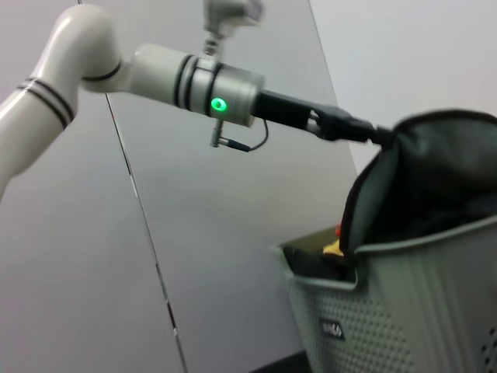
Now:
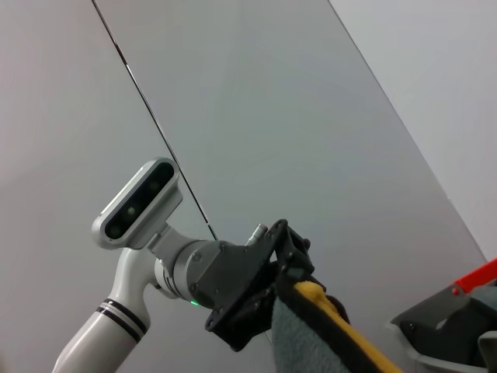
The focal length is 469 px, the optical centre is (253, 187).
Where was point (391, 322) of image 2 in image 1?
[278, 245]
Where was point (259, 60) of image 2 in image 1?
out of view
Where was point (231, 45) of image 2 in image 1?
out of view
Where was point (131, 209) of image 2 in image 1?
moved
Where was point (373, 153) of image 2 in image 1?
[295, 95]
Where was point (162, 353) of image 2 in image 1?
[39, 240]
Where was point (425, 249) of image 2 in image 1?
[319, 194]
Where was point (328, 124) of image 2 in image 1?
[259, 55]
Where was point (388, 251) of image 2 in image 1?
[287, 189]
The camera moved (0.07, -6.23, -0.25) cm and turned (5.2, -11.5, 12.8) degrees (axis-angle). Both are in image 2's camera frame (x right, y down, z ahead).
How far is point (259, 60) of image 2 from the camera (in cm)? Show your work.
In image 1: out of view, so can't triangulate
Estimated depth ≈ 88.1 cm
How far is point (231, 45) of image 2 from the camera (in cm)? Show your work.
In image 1: out of view, so can't triangulate
Estimated depth ≈ 88.4 cm
